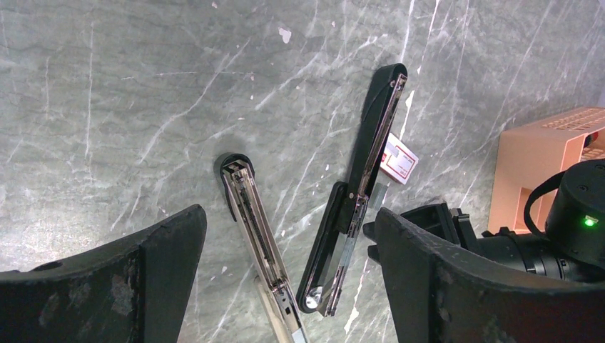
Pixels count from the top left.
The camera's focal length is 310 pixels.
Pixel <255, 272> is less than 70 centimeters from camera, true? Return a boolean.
true

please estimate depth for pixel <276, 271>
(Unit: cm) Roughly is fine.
approx. 30 centimeters

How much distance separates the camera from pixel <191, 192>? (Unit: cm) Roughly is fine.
approx. 26 centimeters

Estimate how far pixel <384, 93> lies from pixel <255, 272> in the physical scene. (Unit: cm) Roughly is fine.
approx. 23 centimeters

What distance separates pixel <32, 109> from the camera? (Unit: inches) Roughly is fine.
approx. 8 inches

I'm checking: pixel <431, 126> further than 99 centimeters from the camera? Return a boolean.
false

